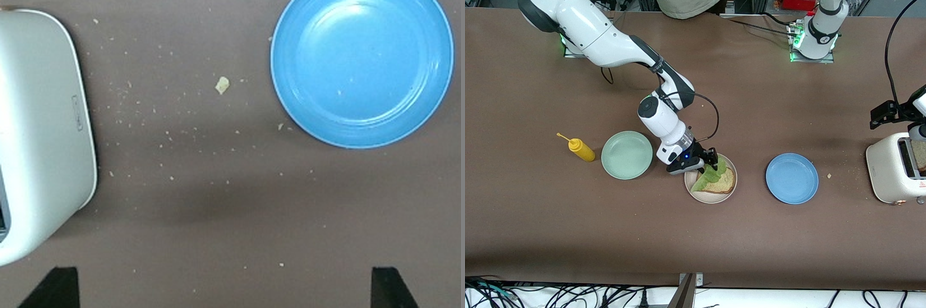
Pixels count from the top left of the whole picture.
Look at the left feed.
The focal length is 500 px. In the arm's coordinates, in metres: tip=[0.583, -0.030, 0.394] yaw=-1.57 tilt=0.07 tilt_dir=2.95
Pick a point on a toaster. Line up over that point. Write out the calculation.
Toaster: at (36, 110)
Going straight down, the gripper lands at: (254, 90)
Error right in the image ~ -0.187 m
Error up in the image ~ 0.007 m (measured parallel to the ground, though from here the point appears below the landing spot)
Image right, in the arm's axes = (cos(yaw), sin(yaw)) = (cos(-1.57), sin(-1.57)) = (0.001, -1.000)
Image up, in the arm's axes = (-sin(yaw), cos(yaw)) = (1.000, 0.001)
Move = error right * image right + error up * image up = -0.187 * (0.001, -1.000) + 0.007 * (1.000, 0.001) = (0.007, 0.187) m
New position = tip + move = (0.583, -0.030) + (0.007, 0.187) = (0.590, 0.157) m
Distance to move = sqrt(0.007**2 + 0.187**2) = 0.187 m
Already lined up (within 0.02 m)? 0.187 >= 0.02, so no
